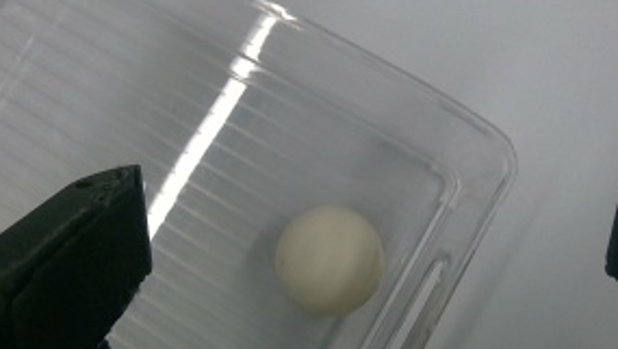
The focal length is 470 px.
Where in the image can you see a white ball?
[328, 259]

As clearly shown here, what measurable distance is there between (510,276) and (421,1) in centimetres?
13.0

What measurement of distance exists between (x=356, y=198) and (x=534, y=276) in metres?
0.084

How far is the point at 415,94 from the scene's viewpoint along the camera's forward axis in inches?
8.23

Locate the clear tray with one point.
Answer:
(222, 109)

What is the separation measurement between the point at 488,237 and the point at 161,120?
0.157 m

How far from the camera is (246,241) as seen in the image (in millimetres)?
213

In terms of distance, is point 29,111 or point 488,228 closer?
point 488,228

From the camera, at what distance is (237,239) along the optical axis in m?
0.213

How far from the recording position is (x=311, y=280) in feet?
0.659

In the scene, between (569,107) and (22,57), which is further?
(22,57)

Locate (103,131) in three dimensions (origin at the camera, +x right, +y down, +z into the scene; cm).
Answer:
(-9.5, -2.0, 22.4)

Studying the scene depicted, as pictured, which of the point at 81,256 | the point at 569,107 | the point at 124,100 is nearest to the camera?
the point at 81,256

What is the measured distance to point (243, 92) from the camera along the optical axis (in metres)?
0.217

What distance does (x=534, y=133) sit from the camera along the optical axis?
20.2 centimetres

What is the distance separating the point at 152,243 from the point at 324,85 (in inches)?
4.14

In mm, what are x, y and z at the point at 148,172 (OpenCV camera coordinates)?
(-73, -1, 220)

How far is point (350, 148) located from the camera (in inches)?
8.27

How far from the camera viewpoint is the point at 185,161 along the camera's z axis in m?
0.218
